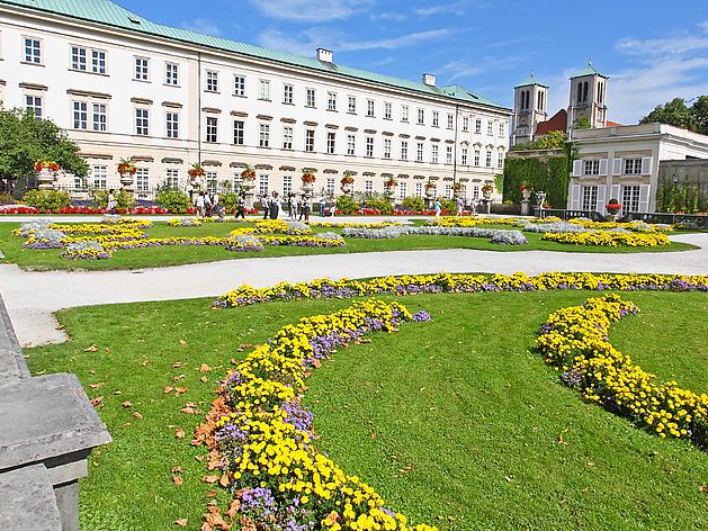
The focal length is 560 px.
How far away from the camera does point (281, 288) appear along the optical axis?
9970mm

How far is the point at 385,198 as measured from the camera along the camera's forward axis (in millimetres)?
48882

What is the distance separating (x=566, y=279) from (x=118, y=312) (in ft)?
29.5

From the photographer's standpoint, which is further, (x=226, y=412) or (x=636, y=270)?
(x=636, y=270)

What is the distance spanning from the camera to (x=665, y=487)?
4.10 m

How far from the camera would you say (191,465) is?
426 cm

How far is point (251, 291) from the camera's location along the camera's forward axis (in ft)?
32.2

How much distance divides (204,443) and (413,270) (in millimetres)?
9945

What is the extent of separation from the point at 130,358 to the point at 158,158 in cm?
4395

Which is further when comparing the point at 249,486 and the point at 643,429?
the point at 643,429

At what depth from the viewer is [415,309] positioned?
932 centimetres

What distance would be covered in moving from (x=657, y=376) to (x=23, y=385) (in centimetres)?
633

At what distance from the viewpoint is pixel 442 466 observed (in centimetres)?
438

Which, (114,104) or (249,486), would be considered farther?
(114,104)

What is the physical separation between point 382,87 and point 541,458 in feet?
201

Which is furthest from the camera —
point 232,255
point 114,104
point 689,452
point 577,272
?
point 114,104

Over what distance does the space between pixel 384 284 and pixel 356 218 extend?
26.4m

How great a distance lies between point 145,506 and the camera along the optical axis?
3698 millimetres

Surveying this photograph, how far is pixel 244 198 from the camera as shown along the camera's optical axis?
3984 cm

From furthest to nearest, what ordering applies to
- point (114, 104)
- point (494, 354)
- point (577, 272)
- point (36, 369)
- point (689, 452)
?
1. point (114, 104)
2. point (577, 272)
3. point (494, 354)
4. point (36, 369)
5. point (689, 452)

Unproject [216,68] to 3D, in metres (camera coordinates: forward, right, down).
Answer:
(50.23, -12.29, -17.70)

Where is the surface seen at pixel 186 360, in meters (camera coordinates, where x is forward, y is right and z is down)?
(6.56, -1.97, 1.12)

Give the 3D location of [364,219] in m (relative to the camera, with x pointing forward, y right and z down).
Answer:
(35.69, 0.66, -2.92)
